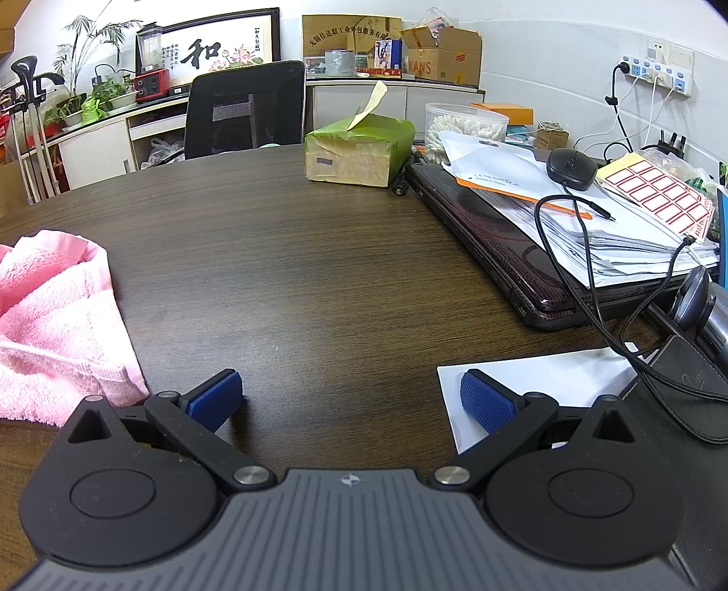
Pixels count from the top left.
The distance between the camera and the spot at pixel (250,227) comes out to twenty-eight centimetres.
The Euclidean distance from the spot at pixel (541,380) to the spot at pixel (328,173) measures thirty centimetres.
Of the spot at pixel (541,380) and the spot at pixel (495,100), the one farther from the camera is the spot at pixel (495,100).
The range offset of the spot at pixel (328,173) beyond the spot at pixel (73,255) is fifteen centimetres.
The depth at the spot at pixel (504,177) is twenty-five centimetres.
